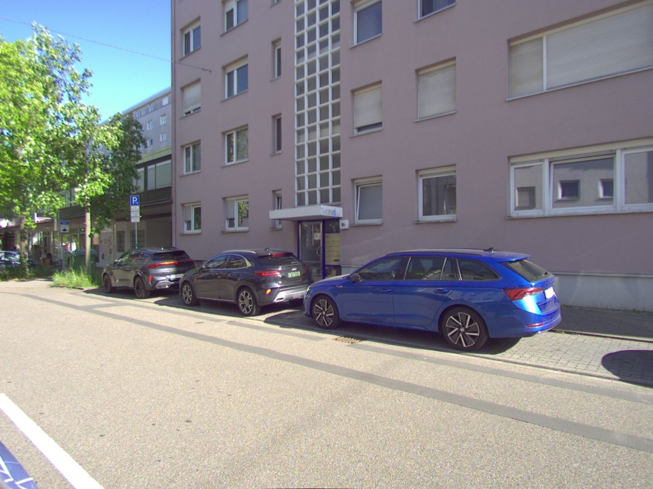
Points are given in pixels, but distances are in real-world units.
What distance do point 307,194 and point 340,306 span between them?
736 cm

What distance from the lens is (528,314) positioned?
5.61 metres

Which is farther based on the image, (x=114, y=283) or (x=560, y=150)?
(x=114, y=283)

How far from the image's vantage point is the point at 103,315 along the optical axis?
9.70m

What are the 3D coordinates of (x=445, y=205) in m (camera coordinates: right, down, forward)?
(4.04, -1.29, 14.00)

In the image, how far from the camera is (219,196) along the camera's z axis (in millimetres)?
17325

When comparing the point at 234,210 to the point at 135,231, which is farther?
the point at 135,231

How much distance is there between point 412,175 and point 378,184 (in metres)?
1.43

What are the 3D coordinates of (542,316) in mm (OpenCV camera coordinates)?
(2887, 934, 5555)

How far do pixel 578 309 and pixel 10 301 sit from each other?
15953mm

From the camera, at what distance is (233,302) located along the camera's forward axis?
9742mm

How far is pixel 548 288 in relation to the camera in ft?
19.1

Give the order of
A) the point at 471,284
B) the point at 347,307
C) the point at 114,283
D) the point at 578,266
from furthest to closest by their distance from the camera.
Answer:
the point at 114,283, the point at 578,266, the point at 347,307, the point at 471,284

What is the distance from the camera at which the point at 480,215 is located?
33.6 feet

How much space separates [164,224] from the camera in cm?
2898

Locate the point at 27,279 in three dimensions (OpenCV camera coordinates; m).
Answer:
(-16.06, 1.85, 21.41)

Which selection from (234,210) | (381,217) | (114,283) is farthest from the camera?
(234,210)

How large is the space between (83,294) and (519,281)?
1510 centimetres

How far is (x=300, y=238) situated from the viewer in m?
14.5

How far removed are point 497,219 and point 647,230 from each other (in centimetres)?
283

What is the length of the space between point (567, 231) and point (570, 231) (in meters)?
0.07

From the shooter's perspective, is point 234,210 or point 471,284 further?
point 234,210

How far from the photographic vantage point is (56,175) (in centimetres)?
1834
